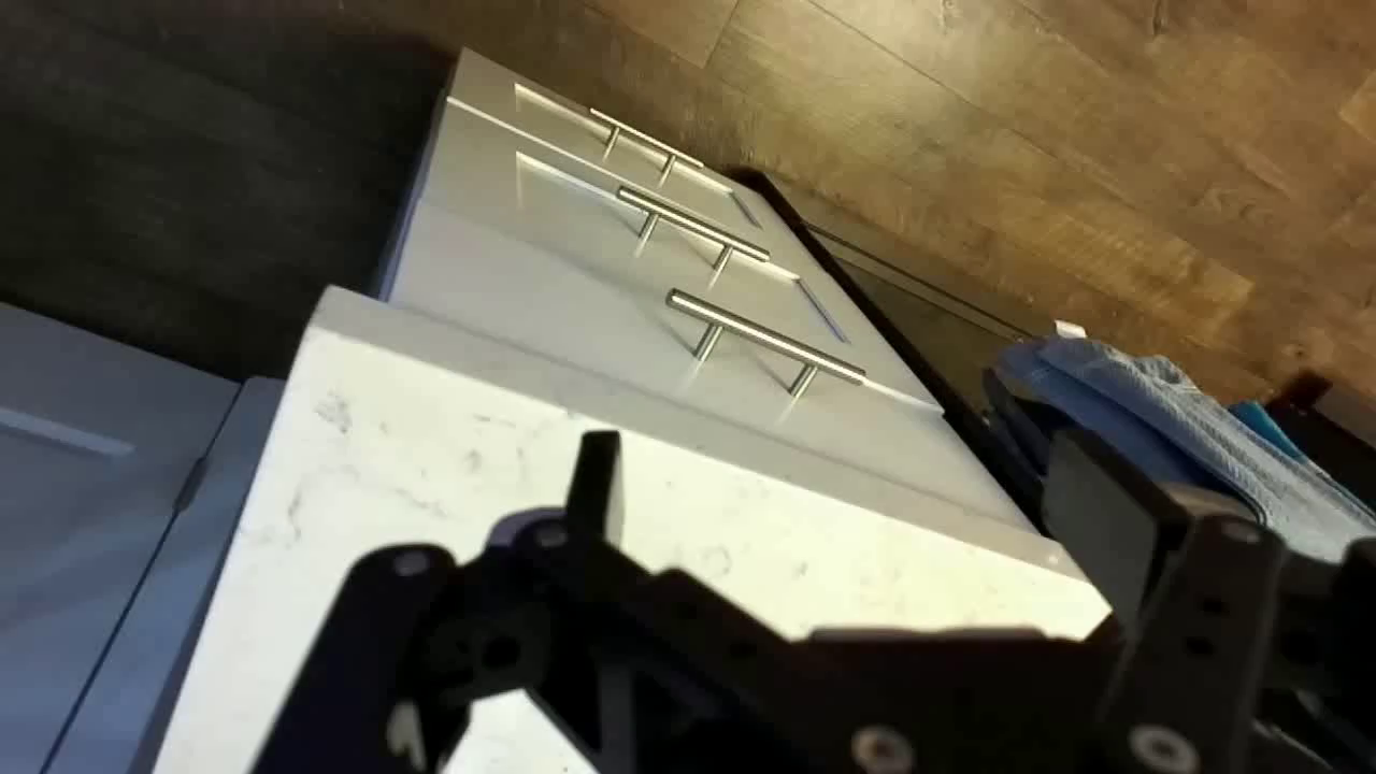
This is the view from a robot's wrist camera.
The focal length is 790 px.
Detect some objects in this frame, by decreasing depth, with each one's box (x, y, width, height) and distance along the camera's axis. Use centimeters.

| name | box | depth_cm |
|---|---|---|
| gray cabinet | [0, 305, 281, 468] | 101.8 |
| white drawer cabinet | [448, 51, 492, 359] | 93.6 |
| blue towel | [995, 342, 223, 147] | 74.6 |
| blue towel | [1036, 339, 340, 222] | 66.2 |
| white drawer cabinet | [390, 95, 638, 433] | 54.5 |

